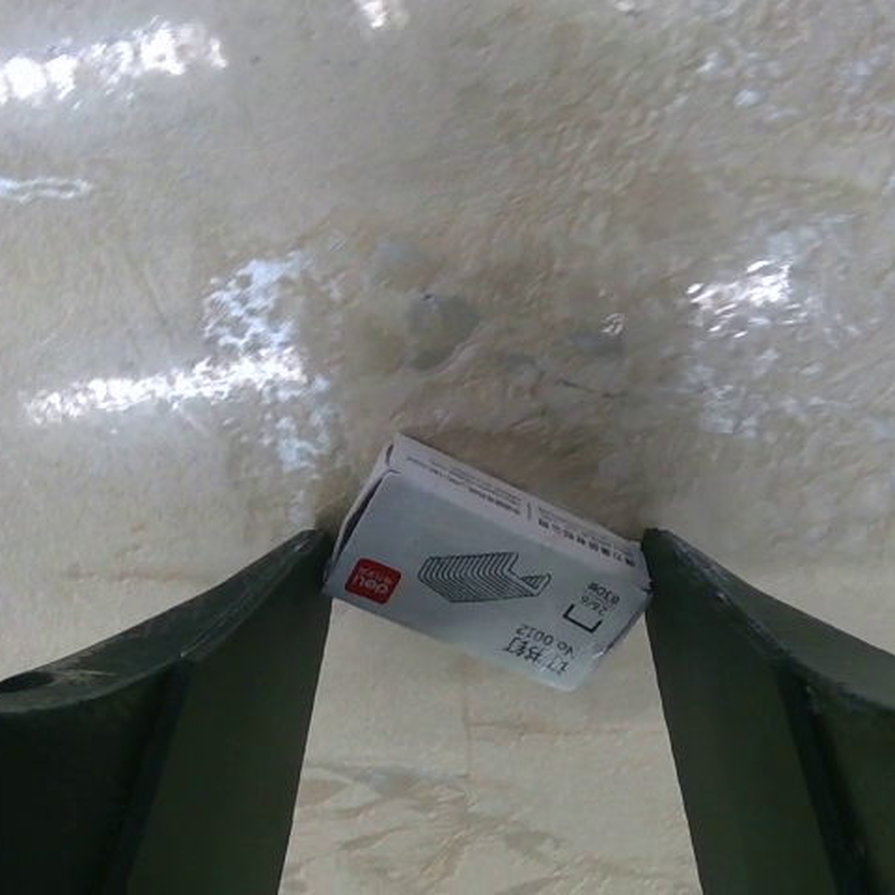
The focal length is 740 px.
the box span:
6 cm
the box width across:
3 cm
